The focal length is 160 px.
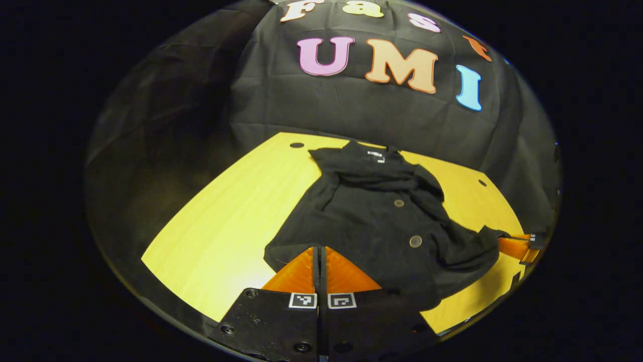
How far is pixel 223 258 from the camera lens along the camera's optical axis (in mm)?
185

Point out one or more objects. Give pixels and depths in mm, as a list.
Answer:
- black garment (387, 211): 284 mm

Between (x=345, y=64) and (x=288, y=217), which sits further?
(x=345, y=64)

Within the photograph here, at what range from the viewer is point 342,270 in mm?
100

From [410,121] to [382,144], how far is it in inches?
7.80

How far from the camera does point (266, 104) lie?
736 mm

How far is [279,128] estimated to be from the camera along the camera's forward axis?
2.656 ft

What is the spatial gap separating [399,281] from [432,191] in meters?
0.251

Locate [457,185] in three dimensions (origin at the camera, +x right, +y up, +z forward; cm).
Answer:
(45.8, -1.1, 38.5)

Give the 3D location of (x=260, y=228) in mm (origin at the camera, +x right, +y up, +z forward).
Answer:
(-105, -88, 248)

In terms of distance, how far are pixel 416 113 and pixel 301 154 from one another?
58.1 centimetres

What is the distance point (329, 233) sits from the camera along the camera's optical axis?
24.5 centimetres

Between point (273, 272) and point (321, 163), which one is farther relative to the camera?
point (321, 163)

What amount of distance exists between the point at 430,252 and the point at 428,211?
0.354ft

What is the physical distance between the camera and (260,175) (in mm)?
379

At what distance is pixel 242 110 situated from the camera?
0.748m

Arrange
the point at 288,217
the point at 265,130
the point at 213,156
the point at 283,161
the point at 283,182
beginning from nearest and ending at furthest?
1. the point at 288,217
2. the point at 283,182
3. the point at 283,161
4. the point at 213,156
5. the point at 265,130

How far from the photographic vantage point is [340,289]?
0.256 ft
